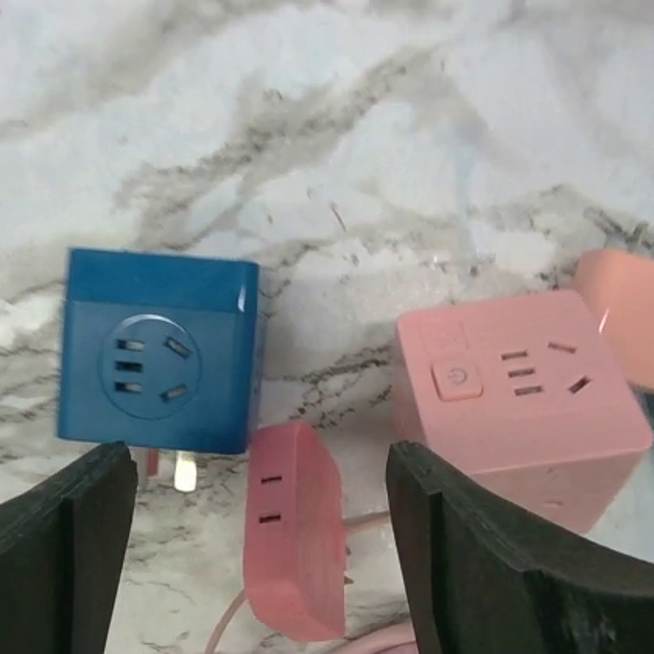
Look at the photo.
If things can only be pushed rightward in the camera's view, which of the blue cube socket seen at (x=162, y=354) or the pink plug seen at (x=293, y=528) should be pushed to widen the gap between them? the pink plug
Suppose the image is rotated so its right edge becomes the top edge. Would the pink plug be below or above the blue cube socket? above
